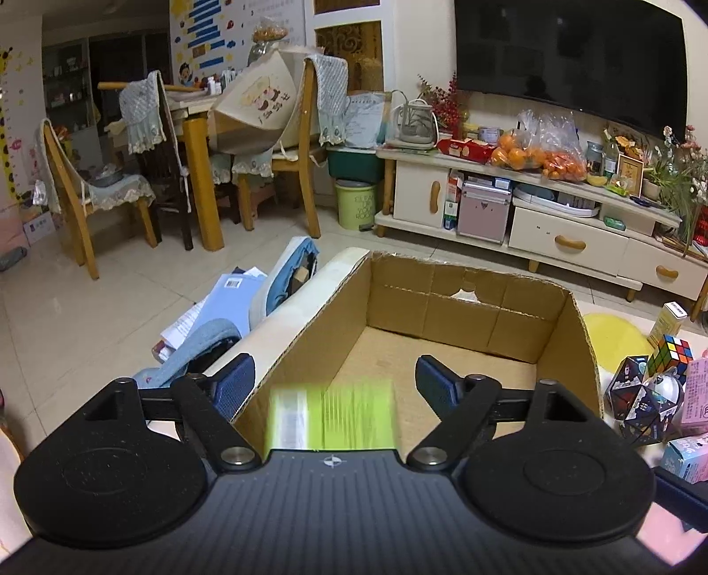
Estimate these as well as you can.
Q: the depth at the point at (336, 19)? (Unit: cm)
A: It's roughly 140.8 cm from the lens.
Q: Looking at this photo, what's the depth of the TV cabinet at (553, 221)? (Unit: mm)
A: Approximately 996 mm.
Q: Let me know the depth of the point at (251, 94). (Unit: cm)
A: The point at (251, 94) sits about 123.9 cm away.
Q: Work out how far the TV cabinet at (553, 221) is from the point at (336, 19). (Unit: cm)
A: The distance is about 156.4 cm.
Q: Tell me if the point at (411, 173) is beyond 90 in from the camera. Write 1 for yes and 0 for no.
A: 0
